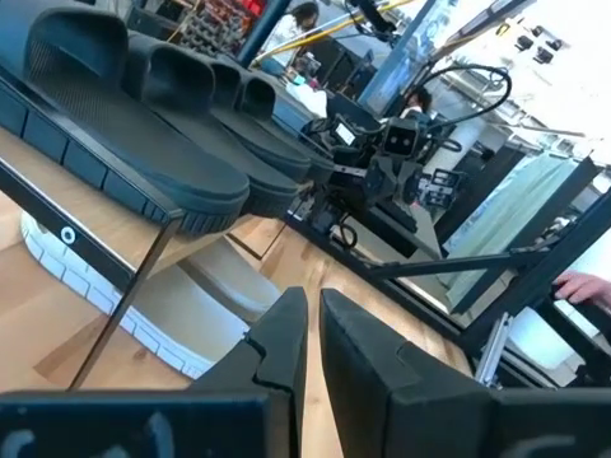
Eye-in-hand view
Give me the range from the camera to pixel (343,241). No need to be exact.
around 0.74 meters
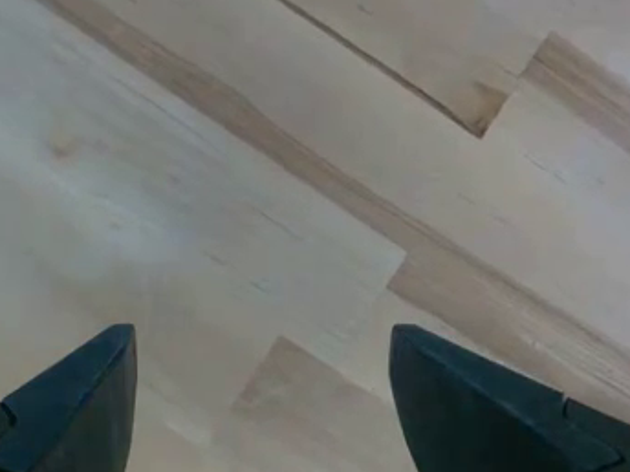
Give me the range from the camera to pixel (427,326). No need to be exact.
around 0.20 meters
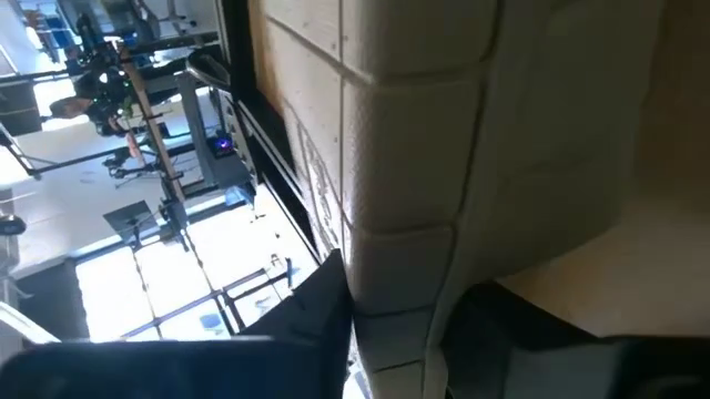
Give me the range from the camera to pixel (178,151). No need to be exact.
around 3.46 meters
